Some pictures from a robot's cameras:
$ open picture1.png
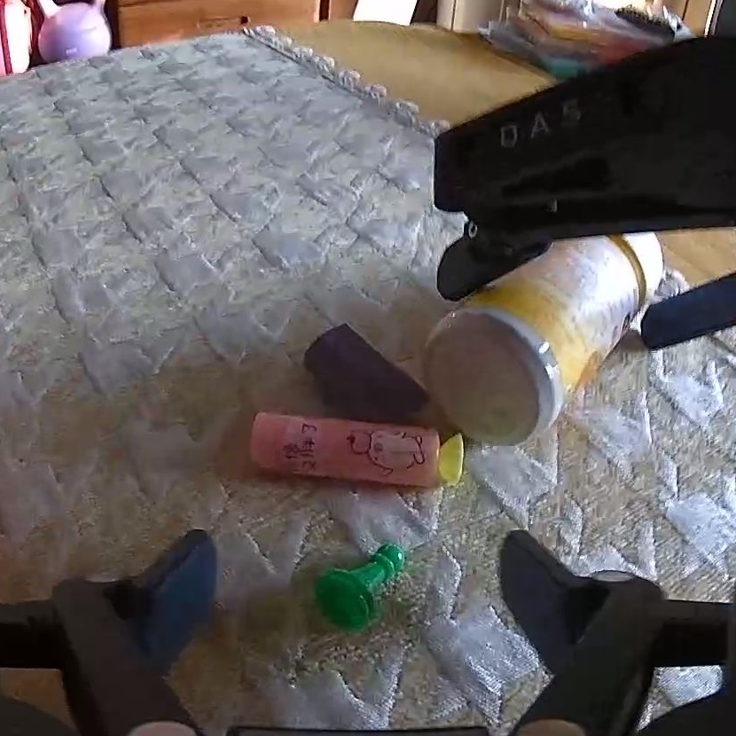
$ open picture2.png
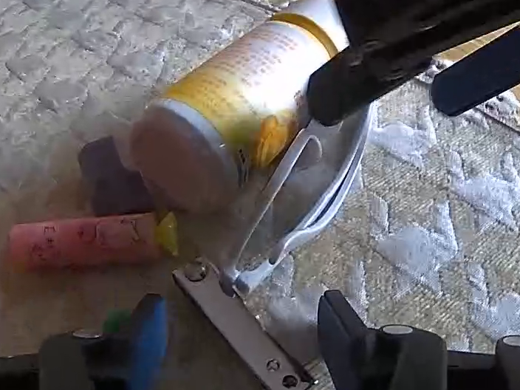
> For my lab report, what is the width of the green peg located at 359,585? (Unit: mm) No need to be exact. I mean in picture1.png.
14 millimeters
